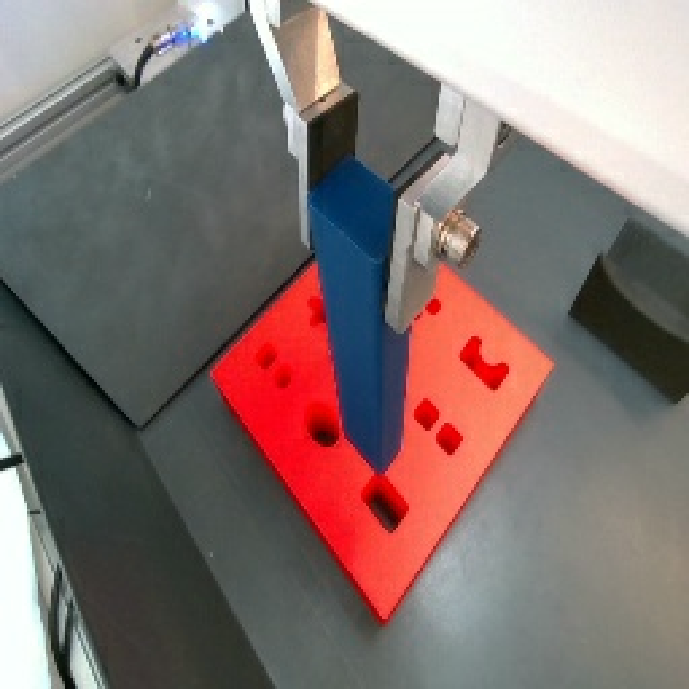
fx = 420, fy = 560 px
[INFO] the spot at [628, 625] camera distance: 34.1 cm
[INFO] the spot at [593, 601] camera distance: 35.0 cm
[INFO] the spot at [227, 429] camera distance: 43.4 cm
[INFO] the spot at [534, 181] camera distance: 54.3 cm
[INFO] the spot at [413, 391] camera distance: 38.1 cm
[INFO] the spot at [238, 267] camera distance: 46.7 cm
